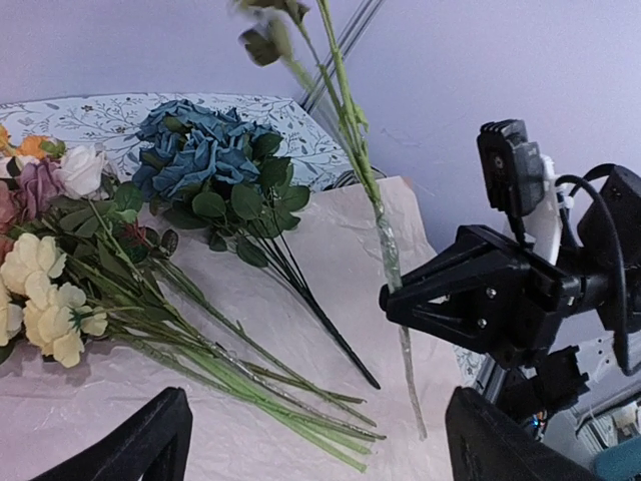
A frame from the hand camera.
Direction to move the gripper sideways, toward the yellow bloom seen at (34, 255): left.
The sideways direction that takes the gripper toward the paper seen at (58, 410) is left.
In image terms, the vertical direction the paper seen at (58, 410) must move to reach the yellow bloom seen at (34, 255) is up.
